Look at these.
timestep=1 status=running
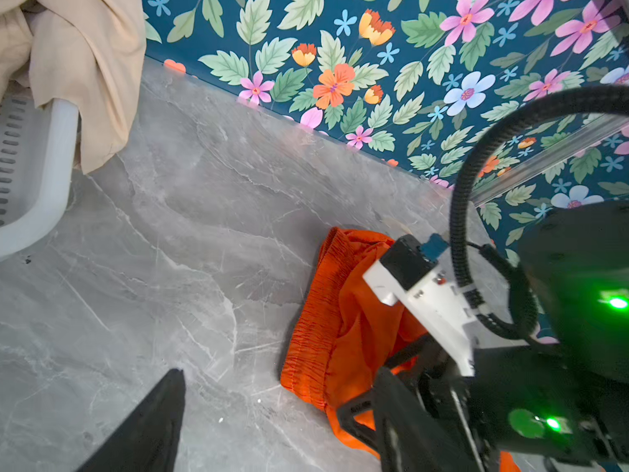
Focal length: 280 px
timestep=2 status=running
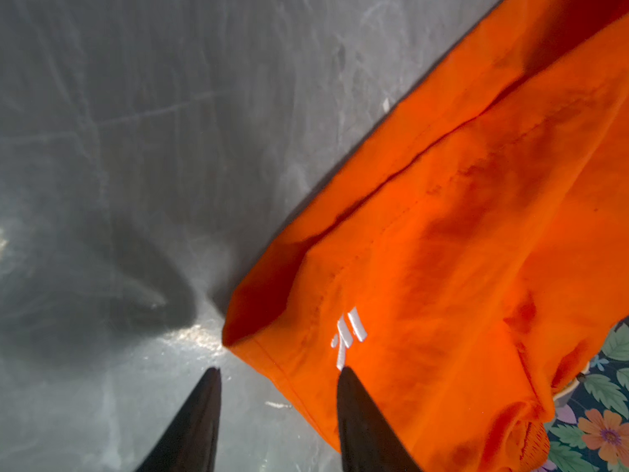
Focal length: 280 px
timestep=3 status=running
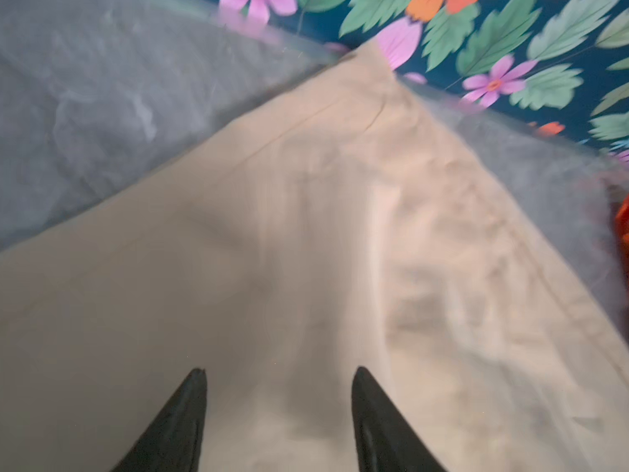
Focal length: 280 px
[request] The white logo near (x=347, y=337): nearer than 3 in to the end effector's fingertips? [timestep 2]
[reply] Yes
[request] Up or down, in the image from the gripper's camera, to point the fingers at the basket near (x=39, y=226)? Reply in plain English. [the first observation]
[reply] Up, toward the basket near (x=39, y=226).
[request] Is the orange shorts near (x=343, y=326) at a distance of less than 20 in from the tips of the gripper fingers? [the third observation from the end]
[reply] Yes
